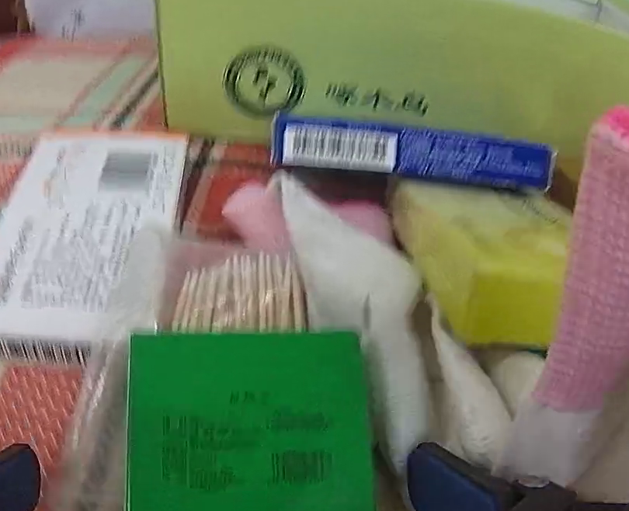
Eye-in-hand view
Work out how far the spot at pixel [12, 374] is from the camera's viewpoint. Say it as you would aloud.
Sixteen centimetres.
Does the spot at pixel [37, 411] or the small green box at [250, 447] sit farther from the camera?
The spot at pixel [37, 411].
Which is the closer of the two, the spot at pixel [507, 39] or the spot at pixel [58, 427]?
The spot at pixel [58, 427].
